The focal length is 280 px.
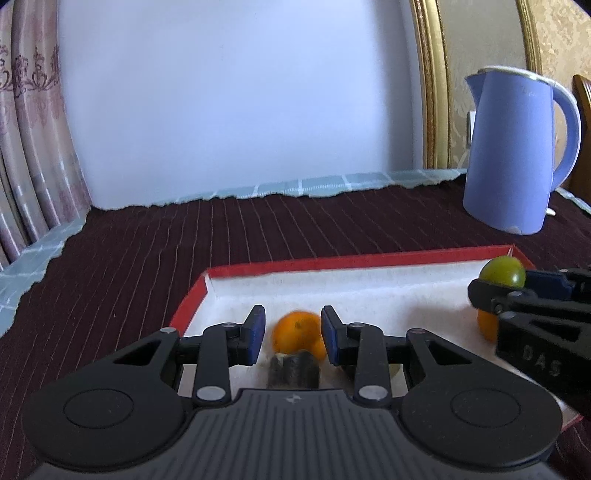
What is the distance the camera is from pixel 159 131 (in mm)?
768

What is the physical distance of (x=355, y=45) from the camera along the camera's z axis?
59.0 centimetres

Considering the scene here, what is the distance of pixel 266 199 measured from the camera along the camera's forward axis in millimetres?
479

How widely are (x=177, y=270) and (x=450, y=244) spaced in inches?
13.39

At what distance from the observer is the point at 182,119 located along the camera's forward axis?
74.5cm

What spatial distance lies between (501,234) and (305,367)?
33.7cm

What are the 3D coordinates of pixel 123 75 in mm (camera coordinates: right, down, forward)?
(-568, -571, 663)

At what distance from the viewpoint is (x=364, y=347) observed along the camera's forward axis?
0.086 metres

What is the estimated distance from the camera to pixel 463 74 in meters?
0.500

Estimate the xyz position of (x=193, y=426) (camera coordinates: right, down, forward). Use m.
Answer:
(-0.021, 0.039, 0.047)

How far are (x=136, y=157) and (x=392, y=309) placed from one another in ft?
3.082

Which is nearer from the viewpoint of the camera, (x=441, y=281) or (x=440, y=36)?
(x=441, y=281)

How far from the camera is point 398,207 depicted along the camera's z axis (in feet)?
1.311

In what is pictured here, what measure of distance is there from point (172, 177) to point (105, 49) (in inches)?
22.60

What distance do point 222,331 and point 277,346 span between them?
0.315 ft

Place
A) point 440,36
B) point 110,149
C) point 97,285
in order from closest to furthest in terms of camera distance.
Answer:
point 97,285 < point 440,36 < point 110,149

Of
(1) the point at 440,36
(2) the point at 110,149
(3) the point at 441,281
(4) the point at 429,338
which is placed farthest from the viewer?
(2) the point at 110,149

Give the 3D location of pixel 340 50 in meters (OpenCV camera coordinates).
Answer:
(0.128, -0.528, 0.604)

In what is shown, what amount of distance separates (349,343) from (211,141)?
81.1 centimetres

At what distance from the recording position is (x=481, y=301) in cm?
14.2

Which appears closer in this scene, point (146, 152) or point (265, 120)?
point (265, 120)

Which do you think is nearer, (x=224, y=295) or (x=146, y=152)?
(x=224, y=295)

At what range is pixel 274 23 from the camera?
1.893 feet
